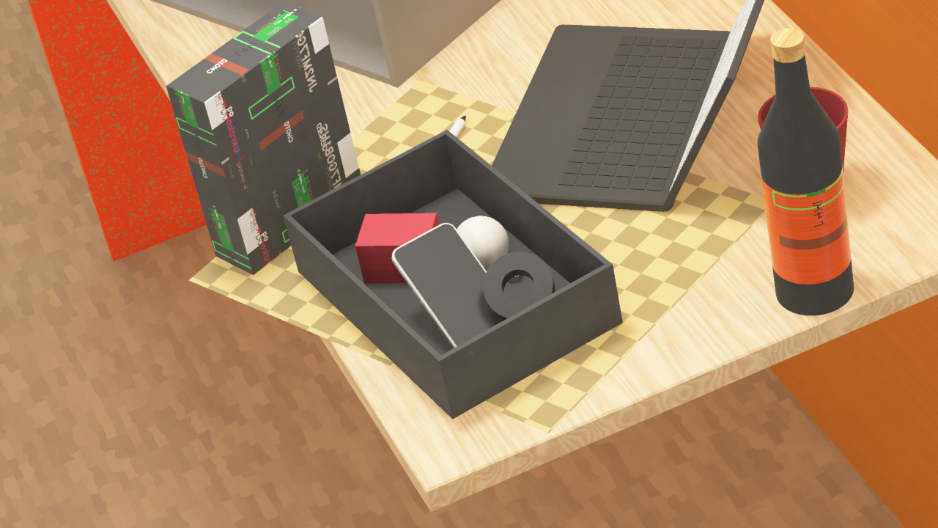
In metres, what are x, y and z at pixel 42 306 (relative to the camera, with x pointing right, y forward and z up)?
(-0.687, 4.296, -0.069)

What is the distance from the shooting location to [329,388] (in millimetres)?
4027

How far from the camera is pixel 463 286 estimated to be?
2.607 metres

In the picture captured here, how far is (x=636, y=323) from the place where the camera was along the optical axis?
8.518 ft

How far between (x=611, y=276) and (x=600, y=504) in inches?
48.25

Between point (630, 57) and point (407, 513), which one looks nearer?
point (630, 57)

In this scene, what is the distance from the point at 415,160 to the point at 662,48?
0.340 m

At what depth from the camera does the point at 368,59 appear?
3004 mm

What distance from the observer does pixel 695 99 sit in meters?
2.838

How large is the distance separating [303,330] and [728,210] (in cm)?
153.6

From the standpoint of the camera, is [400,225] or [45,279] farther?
[45,279]

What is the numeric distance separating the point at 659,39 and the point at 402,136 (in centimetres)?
30.5

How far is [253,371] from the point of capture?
4086 mm

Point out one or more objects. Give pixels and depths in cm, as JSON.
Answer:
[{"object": "bottle", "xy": [803, 190], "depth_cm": 246.5}]

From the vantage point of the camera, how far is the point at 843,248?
252.9cm

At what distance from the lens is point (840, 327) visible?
2.569 metres

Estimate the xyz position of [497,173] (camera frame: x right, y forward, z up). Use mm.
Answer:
(29, 2693, 91)

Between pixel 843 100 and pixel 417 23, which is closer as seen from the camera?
pixel 843 100
